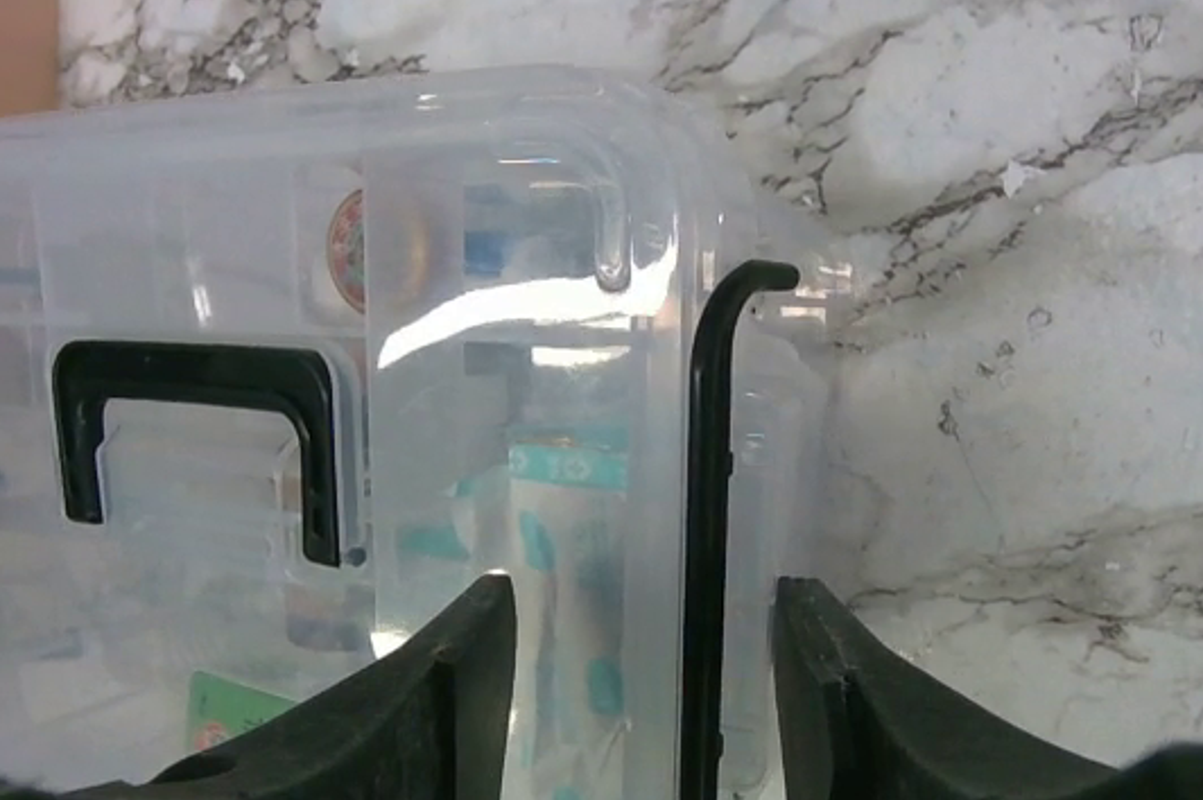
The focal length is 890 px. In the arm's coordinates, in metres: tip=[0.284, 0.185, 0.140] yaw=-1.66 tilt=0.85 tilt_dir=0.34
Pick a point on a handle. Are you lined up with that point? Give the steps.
Handle: pixel (98, 371)
Going straight down, the gripper lands at: (646, 592)
Error right in the picture ≈ -0.119 m
Error up in the picture ≈ 0.037 m
Picture right, in the arm's axes = (cos(yaw), sin(yaw)) = (cos(-1.66), sin(-1.66)) = (-0.089, -0.996)
Picture up, in the arm's axes = (-sin(yaw), cos(yaw)) = (0.996, -0.089)
Move = error right · picture right + error up · picture up = -0.119 · (-0.089, -0.996) + 0.037 · (0.996, -0.089) = (0.047, 0.115) m
Goal = tip + move = (0.284, 0.185) + (0.047, 0.115) = (0.331, 0.300) m
Distance to move = √(0.047² + 0.115²) = 0.124 m
Lined up (within 0.02 m)? 0.124 ≥ 0.02, so no
